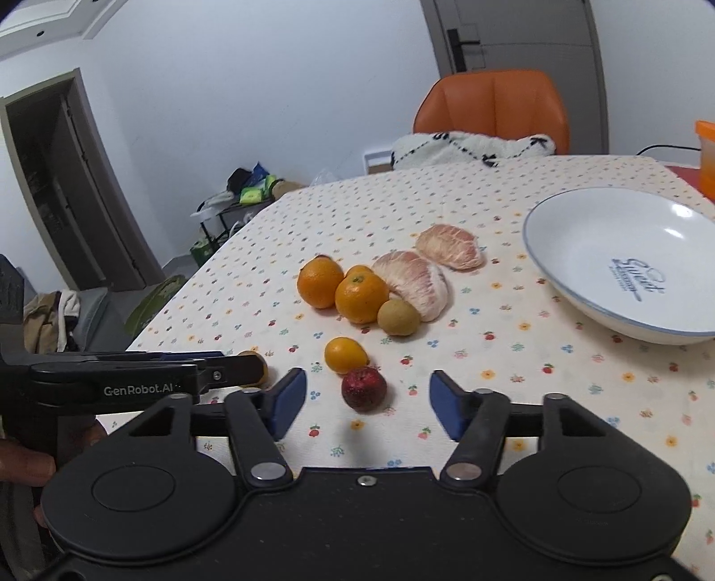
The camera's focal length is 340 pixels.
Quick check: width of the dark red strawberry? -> 2.7 centimetres
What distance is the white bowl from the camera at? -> About 24.5 centimetres.
